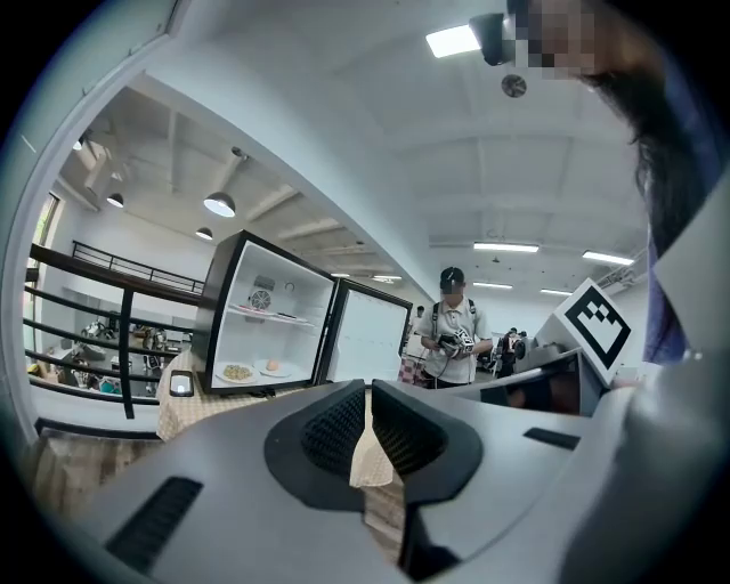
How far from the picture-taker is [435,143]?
6.770 ft

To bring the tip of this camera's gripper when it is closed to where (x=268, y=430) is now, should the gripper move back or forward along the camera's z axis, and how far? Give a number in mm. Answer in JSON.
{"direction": "back", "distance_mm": 61}

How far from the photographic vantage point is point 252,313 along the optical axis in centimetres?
47.7

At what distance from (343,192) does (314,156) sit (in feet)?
1.629

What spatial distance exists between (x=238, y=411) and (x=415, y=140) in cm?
330.1

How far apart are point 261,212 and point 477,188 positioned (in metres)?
5.354

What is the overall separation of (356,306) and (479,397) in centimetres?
64.9

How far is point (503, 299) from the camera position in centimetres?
510.2

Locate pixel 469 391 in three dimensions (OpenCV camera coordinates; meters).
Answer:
(0.070, 0.067, 0.098)

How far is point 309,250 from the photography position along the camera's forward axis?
560.8 cm

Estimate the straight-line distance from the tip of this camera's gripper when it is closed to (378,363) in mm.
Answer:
713

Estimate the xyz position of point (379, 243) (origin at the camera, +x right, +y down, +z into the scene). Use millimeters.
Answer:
(186, -727, 2436)

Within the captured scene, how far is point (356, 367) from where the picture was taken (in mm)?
709

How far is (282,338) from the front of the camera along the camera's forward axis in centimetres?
75.0

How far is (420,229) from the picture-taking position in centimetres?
374.0

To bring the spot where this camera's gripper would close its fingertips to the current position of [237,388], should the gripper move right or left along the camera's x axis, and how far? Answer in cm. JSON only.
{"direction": "left", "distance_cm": 39.0}

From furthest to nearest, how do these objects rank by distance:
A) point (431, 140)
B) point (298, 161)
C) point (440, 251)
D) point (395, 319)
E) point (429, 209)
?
1. point (440, 251)
2. point (429, 209)
3. point (431, 140)
4. point (298, 161)
5. point (395, 319)

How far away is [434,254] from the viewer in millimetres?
4810

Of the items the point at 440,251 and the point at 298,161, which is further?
the point at 440,251

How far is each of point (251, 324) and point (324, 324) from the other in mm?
306

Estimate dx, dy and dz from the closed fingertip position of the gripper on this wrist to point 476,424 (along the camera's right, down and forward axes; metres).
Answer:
(0.035, -0.002, -0.060)

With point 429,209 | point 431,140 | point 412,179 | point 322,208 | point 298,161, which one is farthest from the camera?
point 429,209

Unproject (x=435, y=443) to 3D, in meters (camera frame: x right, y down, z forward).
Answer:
(0.027, 0.059, 0.053)

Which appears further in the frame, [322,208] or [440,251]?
[440,251]

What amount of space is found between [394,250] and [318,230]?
261.4cm

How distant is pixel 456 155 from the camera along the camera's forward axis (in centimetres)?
215.3
